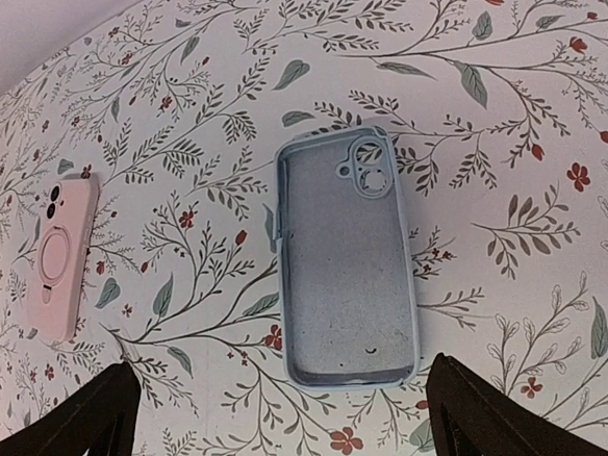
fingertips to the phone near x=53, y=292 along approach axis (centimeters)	15.2
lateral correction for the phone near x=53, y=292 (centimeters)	left by 20.3
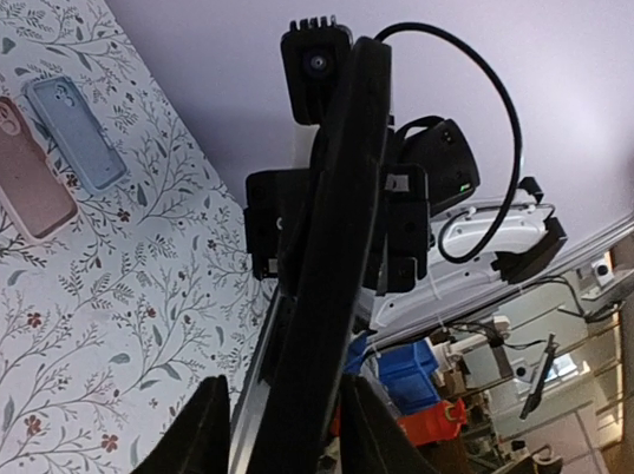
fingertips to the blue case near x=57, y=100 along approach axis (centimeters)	35.4
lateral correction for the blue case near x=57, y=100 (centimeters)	left by 26.6
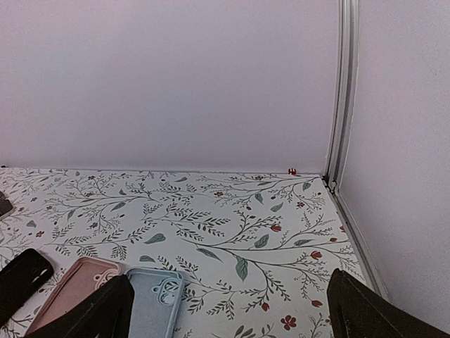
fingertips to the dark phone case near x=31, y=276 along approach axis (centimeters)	8.5
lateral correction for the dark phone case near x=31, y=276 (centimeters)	left by 26.9
